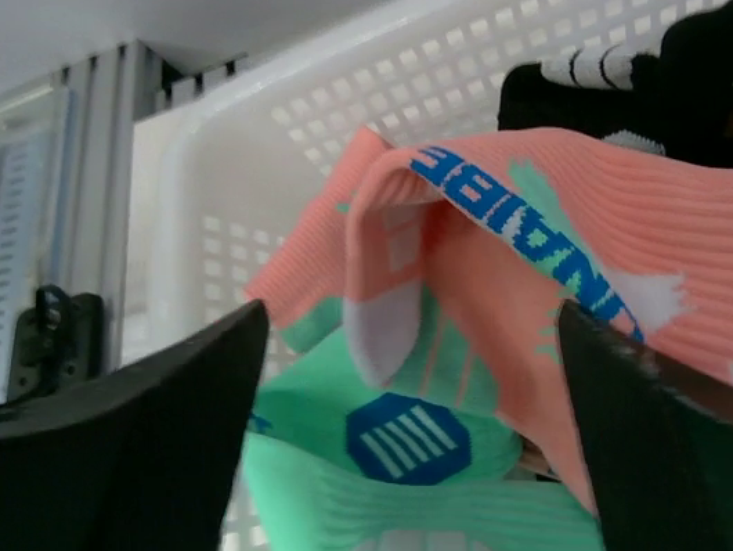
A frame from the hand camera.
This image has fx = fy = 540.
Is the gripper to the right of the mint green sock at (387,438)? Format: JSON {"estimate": true}
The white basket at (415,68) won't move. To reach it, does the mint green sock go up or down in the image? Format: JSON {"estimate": "up"}
